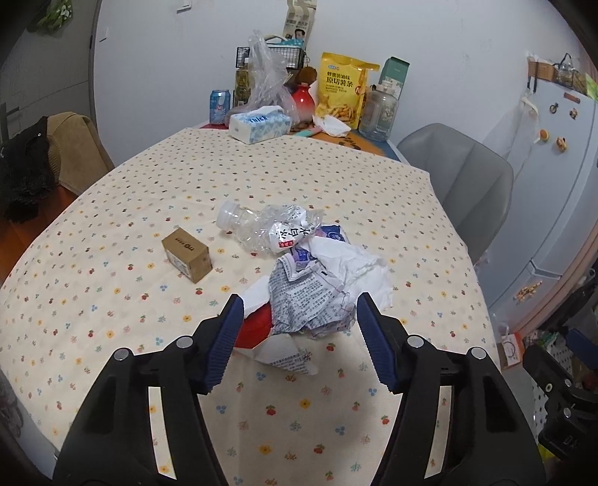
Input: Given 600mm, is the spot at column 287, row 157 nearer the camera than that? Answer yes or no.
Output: yes
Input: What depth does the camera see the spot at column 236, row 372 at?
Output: about 15cm
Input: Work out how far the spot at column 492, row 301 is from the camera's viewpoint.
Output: about 85cm
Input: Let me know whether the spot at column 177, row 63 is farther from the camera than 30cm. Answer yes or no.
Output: yes
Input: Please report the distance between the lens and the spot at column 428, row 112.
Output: about 82cm
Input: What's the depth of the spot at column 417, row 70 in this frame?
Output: about 71cm
